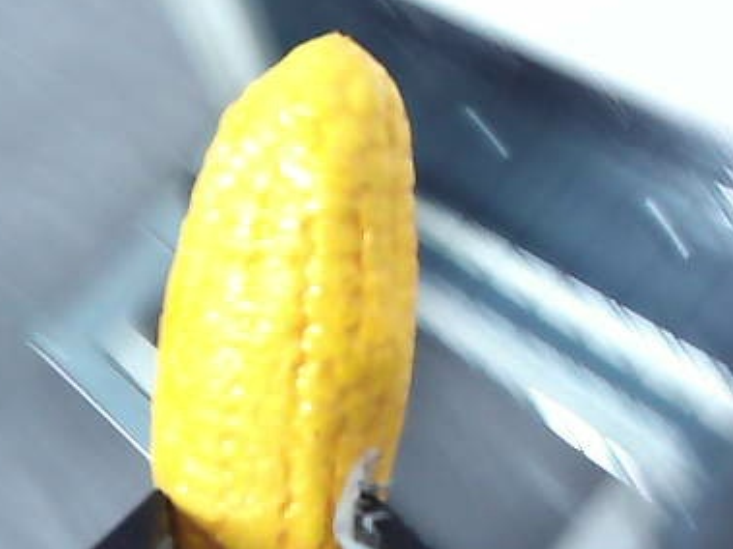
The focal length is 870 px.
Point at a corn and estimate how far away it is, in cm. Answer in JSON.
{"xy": [285, 323], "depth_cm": 11.2}
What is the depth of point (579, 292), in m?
0.372
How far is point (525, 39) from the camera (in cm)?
24.2
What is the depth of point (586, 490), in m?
0.380
